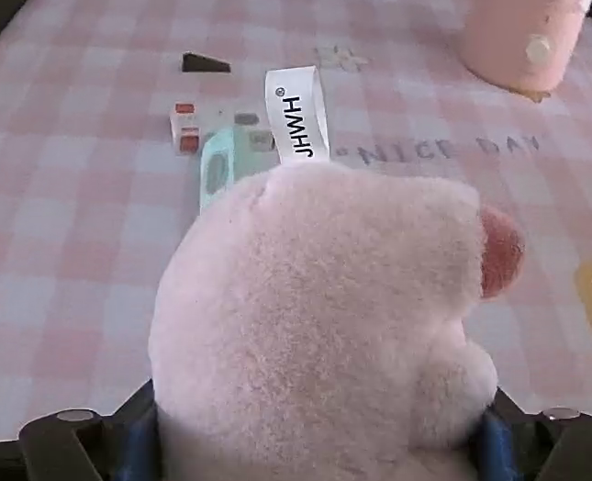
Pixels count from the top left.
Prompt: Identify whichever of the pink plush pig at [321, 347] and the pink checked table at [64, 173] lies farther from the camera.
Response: The pink checked table.

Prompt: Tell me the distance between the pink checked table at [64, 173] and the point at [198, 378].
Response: 261 mm.

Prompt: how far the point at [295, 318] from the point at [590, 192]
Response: 345 mm.

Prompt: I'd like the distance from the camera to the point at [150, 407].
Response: 119 mm.

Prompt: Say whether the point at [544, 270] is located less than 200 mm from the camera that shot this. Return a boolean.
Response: False

